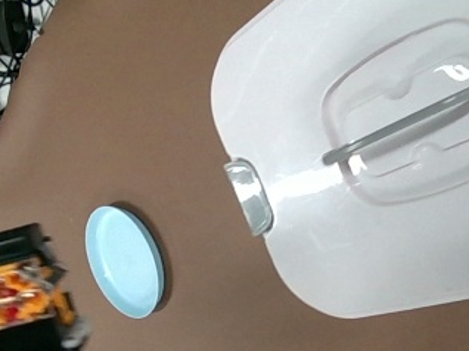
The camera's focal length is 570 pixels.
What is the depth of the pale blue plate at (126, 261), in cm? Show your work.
Real span ~ 18.6 cm
Edge pixels: (102, 206), (148, 315)
Span in pixels = sqrt((148 - 102)**2 + (315 - 206)**2) = 118 px
Depth = focal length * real span / span in pixels = 570 * 18.6 / 118 = 89.8 cm
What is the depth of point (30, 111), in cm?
100.2
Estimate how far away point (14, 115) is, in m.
1.047
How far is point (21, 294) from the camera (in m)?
0.241
